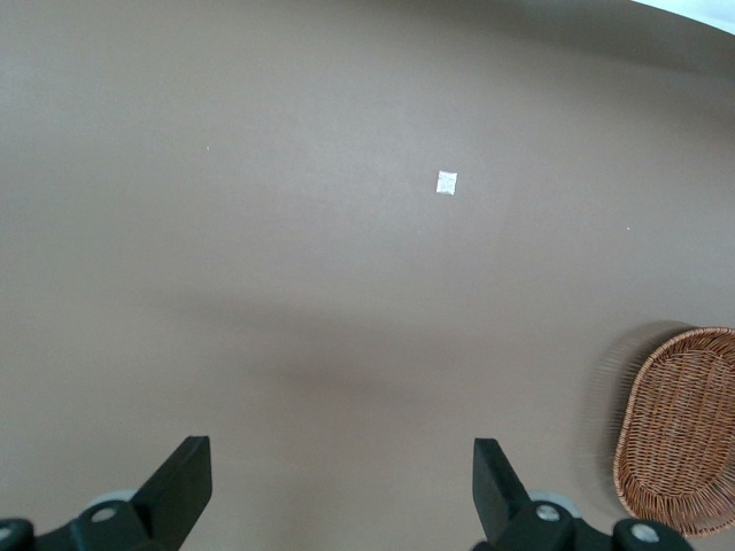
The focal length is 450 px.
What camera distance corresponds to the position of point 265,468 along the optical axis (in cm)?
62.9

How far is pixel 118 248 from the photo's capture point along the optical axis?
1.913ft

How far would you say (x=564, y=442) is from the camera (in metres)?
0.640

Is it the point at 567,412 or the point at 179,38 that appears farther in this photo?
the point at 567,412

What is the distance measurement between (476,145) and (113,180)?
0.473 metres

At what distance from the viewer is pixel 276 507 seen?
63.6cm

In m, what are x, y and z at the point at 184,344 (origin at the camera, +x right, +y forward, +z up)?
(-0.253, 0.603, -0.086)

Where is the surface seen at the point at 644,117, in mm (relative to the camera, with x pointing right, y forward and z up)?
(362, 584, 217)

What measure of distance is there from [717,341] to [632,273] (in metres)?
0.154

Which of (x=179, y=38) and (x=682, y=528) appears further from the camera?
(x=682, y=528)

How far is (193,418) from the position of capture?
61.6 centimetres

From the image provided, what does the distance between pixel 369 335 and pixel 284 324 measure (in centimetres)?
11.7

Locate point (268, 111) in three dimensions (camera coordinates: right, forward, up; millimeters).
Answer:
(-131, 566, 216)

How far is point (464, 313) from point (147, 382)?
0.445m

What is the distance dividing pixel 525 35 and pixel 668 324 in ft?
1.441

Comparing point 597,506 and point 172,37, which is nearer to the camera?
point 172,37

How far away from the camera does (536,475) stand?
25.52 inches

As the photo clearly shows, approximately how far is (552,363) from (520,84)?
0.379 meters

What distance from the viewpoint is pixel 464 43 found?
0.563 metres

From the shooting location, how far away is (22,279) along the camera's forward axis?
585 millimetres

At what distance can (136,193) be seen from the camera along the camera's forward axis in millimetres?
576
